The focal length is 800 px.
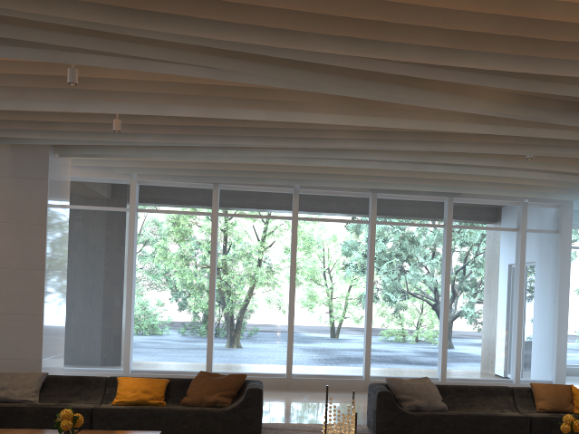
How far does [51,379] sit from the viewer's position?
9.82 meters

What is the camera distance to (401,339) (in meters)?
14.2

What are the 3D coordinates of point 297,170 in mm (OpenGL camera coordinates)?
(143, 748, -13384)

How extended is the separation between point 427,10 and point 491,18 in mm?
489

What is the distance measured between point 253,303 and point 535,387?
227 inches

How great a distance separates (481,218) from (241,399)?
22.5 feet

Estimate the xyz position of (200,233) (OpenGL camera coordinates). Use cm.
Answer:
(-153, -30, -1429)

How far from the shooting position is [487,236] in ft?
47.4

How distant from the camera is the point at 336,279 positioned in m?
14.3

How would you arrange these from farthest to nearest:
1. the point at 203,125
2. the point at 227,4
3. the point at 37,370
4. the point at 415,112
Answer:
the point at 37,370, the point at 203,125, the point at 415,112, the point at 227,4

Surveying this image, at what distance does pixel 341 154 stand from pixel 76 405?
4.56 meters

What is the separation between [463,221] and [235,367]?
486 centimetres

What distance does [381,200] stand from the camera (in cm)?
1444

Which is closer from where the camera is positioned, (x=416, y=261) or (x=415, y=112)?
(x=415, y=112)

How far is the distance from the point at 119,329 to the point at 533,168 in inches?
293

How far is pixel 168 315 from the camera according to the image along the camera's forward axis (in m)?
14.1

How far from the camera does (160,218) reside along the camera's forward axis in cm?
1429

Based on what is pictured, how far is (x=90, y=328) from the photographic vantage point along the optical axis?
1408cm

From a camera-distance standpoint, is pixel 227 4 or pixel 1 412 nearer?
pixel 227 4

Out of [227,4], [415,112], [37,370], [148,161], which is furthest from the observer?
[148,161]

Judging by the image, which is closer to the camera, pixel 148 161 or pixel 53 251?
pixel 53 251

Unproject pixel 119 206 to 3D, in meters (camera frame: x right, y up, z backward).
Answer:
(-2.90, 0.16, -14.29)

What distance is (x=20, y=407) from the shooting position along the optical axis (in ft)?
29.8
